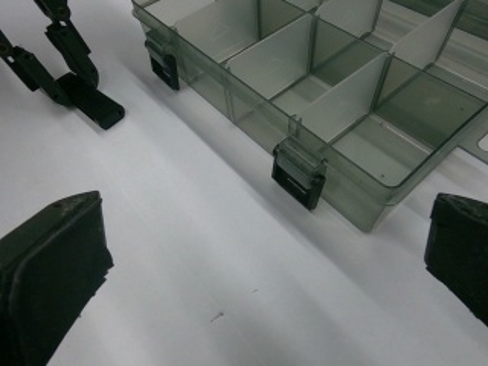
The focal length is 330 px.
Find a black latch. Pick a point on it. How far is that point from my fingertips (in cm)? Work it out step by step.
Where the fingertips would meet: at (263, 201), depth ≈ 11.2 cm
Black latch: at (299, 168), depth ≈ 14.1 cm
Ahead = object depth − fingertip depth = 14.1 − 11.2 = 2.9 cm
Right of the fingertips ≈ 1.8 cm
Down from the fingertips ≈ -1.2 cm
Straight-line distance = √(ahead² + right² + down²) = √(2.9² + 1.8² + (-1.2)²) = 3.6 cm
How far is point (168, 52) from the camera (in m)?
0.19
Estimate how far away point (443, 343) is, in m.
0.12
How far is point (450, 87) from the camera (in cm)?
14.2
